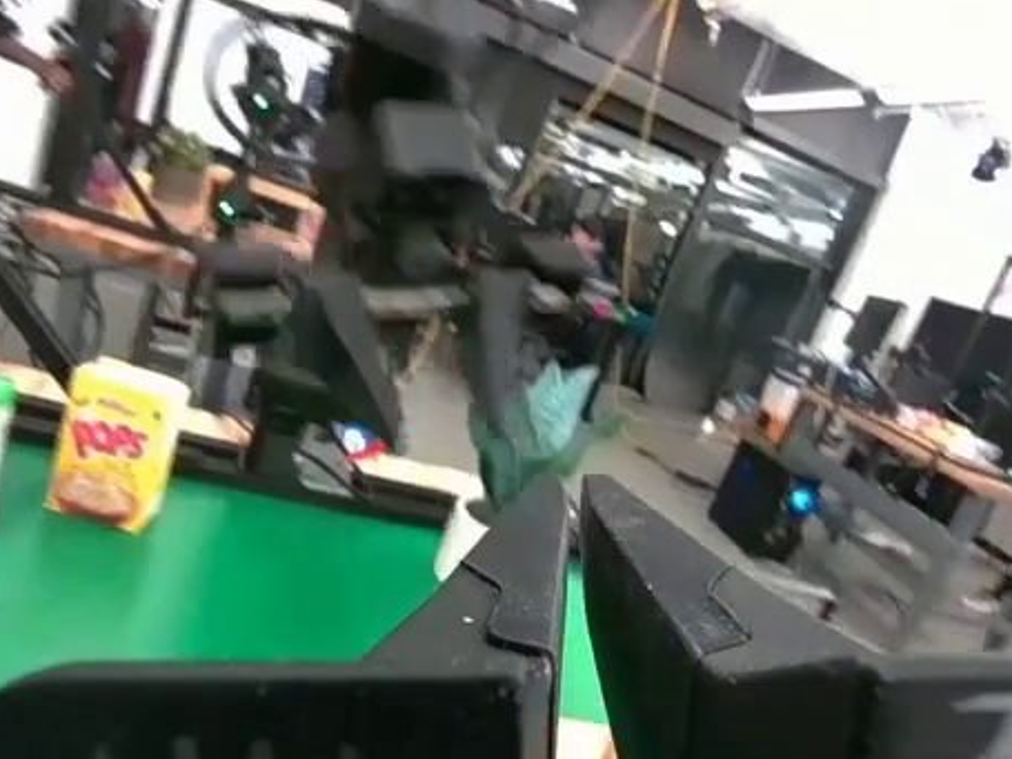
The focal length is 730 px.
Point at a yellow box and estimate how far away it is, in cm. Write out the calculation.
Location: (125, 415)
Edge pixels: (97, 518), (135, 367)
Size in pixels = √((135 - 97)² + (518 - 367)²) = 156 px
Real size ≈ 12.5 cm
Depth = focal length · real size / size in pixels = 730 · 12.5 / 156 = 58.5 cm
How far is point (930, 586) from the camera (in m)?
3.310
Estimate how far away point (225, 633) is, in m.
0.512
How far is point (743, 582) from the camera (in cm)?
7.2
